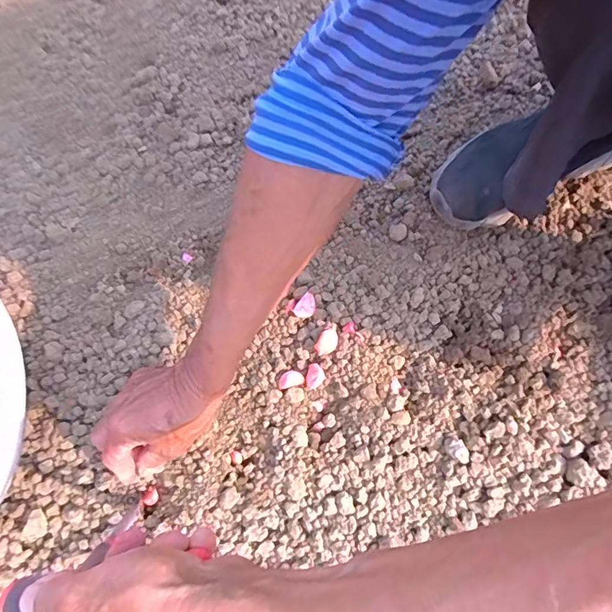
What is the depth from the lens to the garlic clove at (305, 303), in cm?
51.9
